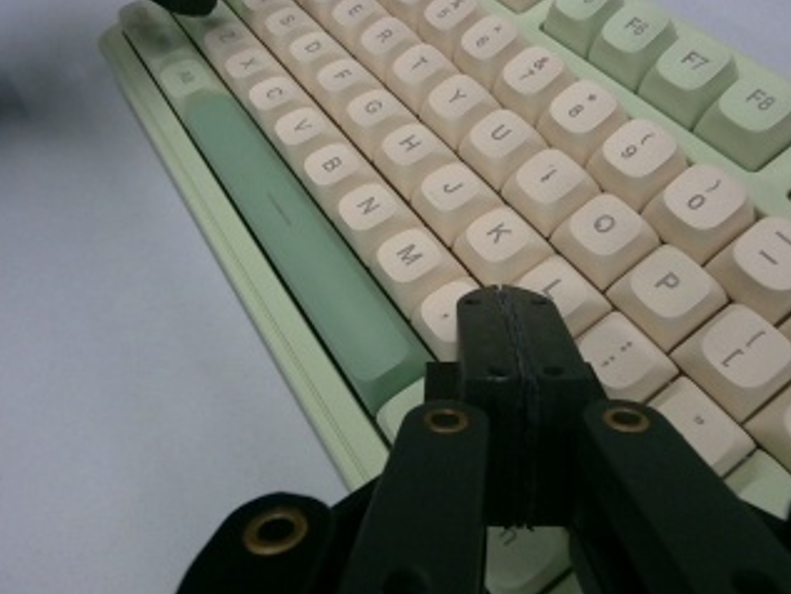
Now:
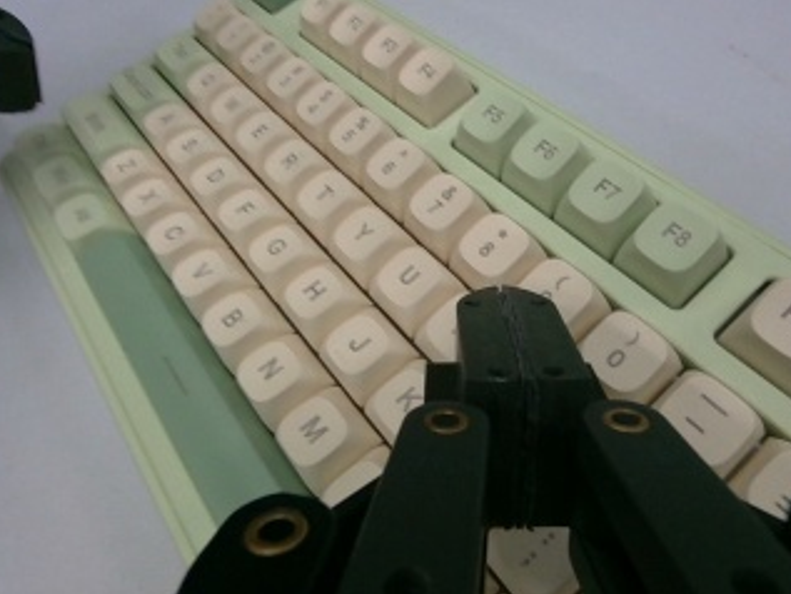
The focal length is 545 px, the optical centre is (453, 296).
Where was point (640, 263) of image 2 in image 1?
[722, 126]
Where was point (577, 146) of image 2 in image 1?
[667, 22]
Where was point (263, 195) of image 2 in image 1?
[359, 65]
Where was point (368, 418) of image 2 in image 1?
[456, 255]
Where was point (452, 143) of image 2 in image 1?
[541, 26]
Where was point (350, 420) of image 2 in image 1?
[442, 250]
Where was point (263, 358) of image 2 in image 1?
[361, 197]
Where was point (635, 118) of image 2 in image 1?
[710, 29]
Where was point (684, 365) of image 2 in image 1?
[758, 215]
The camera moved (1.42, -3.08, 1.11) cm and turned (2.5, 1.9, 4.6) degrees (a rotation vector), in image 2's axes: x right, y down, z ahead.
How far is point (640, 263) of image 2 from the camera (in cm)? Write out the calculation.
In image 1: (722, 126)
Lens distortion: small
With the camera's turn undone = (722, 126) rotated by (-2.5, -1.9, -4.6) degrees = (683, 134)
Parallax in y = 134 - 263 = -129 px
Pixels from centre = 134 - 296 = -162 px
Depth = (focal length * move down - pixels from centre * move ahead) / parallax = (545 * (-3.08) - (-162) * 1.11) / (-129) = (-1678.6 - (-179.82)) / (-129) = -1498.78 / (-129) = 11.6 cm
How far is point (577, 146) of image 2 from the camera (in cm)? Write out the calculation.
In image 1: (667, 22)
Lens distortion: small
With the camera's turn undone = (667, 22) rotated by (-2.5, -1.9, -4.6) degrees = (621, 39)
Parallax in y = 39 - 146 = -107 px
Pixels from centre = 39 - 296 = -257 px
Depth = (focal length * move down - pixels from centre * move ahead) / parallax = (545 * (-3.08) - (-257) * 1.11) / (-107) = (-1678.6 - (-285.27)) / (-107) = -1393.33 / (-107) = 13.0 cm
